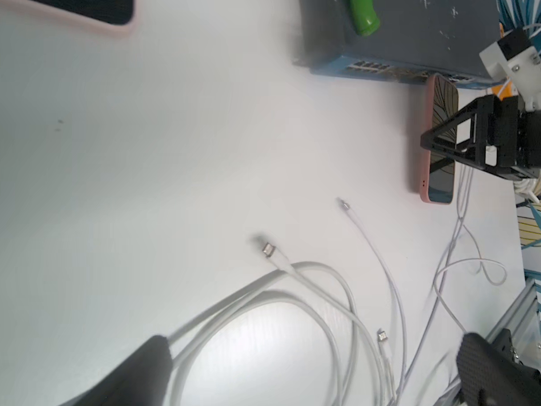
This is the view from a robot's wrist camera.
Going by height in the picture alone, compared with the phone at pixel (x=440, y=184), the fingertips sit lower.
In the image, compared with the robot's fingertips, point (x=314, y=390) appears lower.
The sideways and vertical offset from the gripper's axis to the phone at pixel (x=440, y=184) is 16 cm to the right and 9 cm down.
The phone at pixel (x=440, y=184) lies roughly 33 cm from the fingertips.
